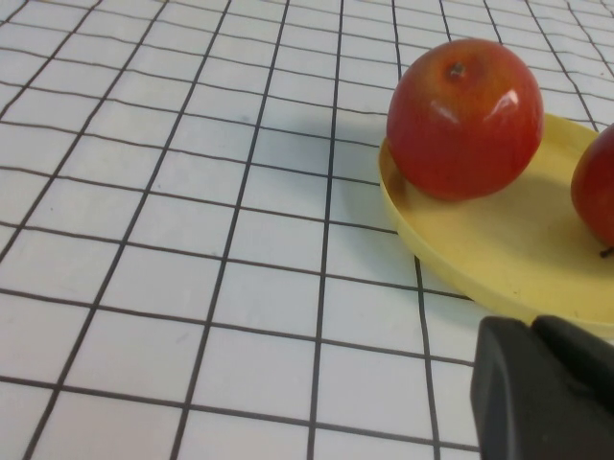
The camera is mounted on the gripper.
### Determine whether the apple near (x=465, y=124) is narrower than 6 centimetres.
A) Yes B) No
B

